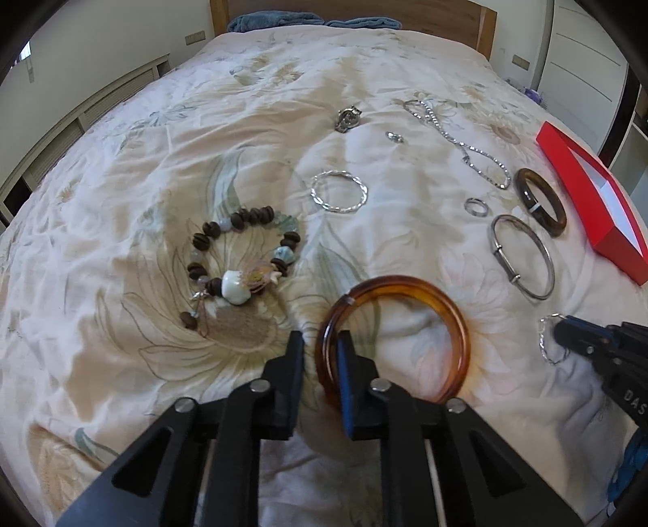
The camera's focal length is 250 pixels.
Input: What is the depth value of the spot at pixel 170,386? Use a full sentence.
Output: The spot at pixel 170,386 lies at roughly 0.096 m from the camera.
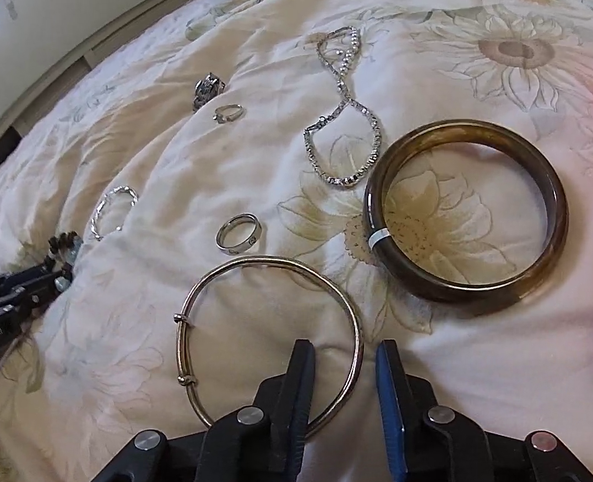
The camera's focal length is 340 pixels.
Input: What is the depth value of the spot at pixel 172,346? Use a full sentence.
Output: The spot at pixel 172,346 lies at roughly 0.118 m from the camera.
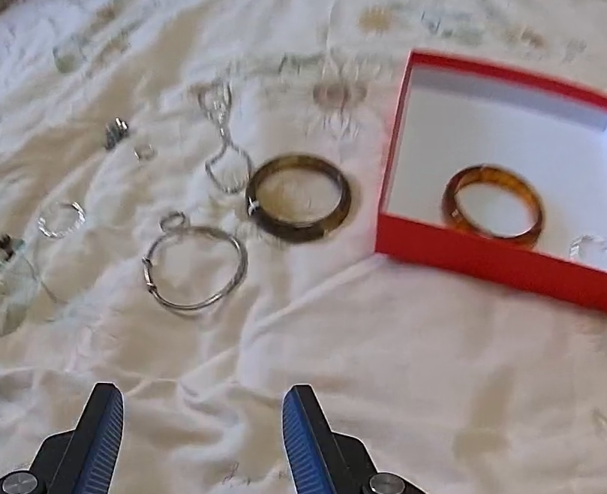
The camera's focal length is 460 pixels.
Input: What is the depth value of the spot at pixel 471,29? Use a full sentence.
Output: The spot at pixel 471,29 lies at roughly 0.514 m from the camera.
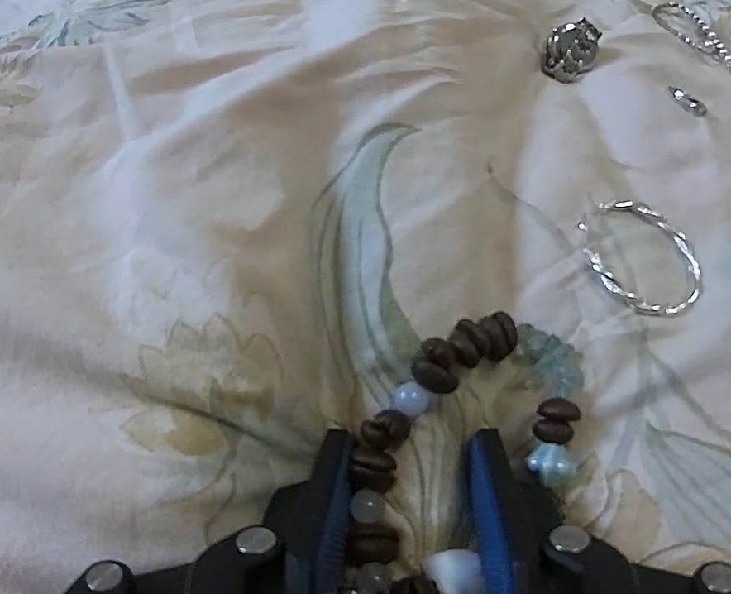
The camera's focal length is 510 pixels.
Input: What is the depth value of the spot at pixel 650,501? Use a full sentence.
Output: The spot at pixel 650,501 lies at roughly 0.085 m from the camera.
